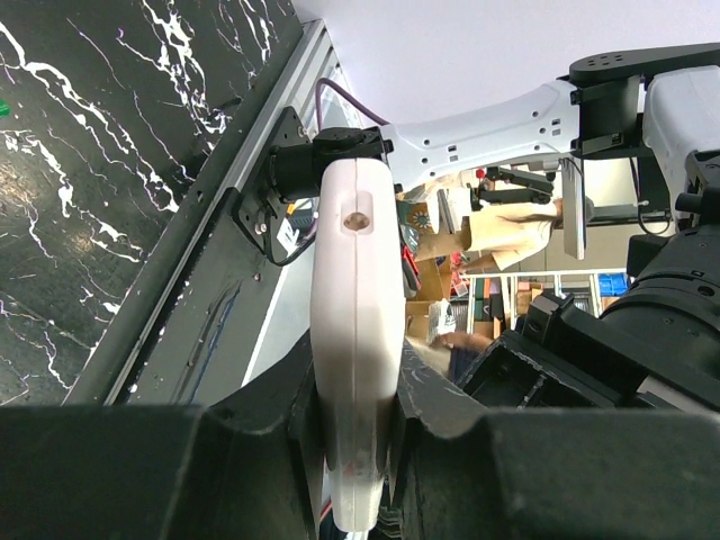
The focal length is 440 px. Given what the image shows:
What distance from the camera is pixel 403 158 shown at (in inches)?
17.55

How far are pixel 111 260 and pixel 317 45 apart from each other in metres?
0.493

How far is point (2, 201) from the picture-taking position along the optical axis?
259 millimetres

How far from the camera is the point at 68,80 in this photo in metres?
0.299

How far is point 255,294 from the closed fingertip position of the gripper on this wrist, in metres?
0.354

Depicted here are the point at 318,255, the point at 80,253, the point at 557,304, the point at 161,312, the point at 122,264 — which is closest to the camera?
the point at 318,255

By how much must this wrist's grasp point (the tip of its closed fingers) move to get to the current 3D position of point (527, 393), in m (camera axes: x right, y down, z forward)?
(0.067, 0.028, 0.023)

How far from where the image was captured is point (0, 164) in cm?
25.9

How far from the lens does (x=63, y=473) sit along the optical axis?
0.031 m

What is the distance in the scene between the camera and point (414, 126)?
1.479 ft

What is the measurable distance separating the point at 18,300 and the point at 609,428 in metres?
0.324

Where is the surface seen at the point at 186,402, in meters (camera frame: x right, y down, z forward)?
(-0.154, 0.113, 0.383)

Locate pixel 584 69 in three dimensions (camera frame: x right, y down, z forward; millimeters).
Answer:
(215, -198, 418)

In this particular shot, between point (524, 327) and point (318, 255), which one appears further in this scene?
point (524, 327)

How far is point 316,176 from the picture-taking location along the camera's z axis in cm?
49.0

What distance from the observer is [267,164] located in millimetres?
503

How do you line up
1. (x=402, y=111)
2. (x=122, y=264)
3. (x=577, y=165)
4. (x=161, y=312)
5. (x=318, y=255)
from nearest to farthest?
(x=318, y=255) → (x=122, y=264) → (x=161, y=312) → (x=402, y=111) → (x=577, y=165)

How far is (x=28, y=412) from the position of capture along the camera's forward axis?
34 millimetres

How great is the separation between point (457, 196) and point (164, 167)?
1146 mm

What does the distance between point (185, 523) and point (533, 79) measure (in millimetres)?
800

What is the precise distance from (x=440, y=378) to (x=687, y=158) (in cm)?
27.5

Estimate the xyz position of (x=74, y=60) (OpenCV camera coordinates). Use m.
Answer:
(-0.201, -0.150, 0.304)

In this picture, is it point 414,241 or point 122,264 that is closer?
point 122,264

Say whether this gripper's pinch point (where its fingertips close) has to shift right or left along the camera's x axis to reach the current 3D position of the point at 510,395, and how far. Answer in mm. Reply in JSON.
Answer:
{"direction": "right", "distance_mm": 61}

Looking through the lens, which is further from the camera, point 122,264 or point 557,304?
point 122,264

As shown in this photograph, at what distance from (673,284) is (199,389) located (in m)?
0.367

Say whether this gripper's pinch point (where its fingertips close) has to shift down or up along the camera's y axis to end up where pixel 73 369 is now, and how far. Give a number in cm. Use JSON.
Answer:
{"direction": "down", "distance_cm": 4.5}
